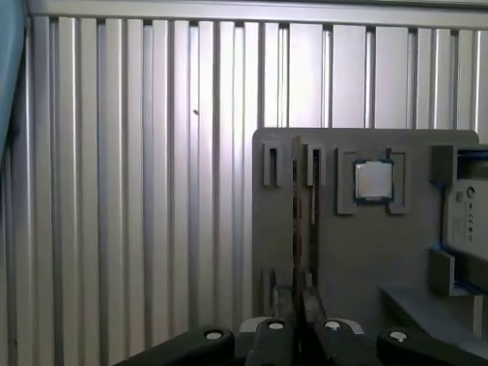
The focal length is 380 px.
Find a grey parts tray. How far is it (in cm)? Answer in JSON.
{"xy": [374, 246], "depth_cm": 33.8}
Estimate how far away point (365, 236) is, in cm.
33.7
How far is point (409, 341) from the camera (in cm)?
10.1
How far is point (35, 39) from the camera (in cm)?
32.3
